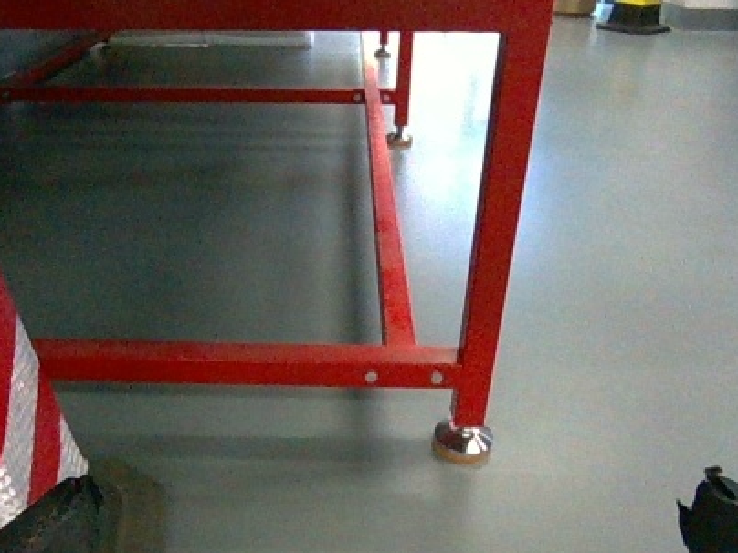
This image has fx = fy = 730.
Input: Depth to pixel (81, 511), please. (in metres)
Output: Around 0.094 metres.
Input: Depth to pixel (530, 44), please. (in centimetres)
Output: Around 71.0 centimetres.
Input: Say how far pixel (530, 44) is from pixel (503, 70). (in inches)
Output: Around 1.3 inches.
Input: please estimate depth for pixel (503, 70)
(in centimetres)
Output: Around 72.8 centimetres.
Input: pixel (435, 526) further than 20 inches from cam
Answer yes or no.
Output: Yes.
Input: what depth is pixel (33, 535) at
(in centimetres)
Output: Around 8.1 centimetres.
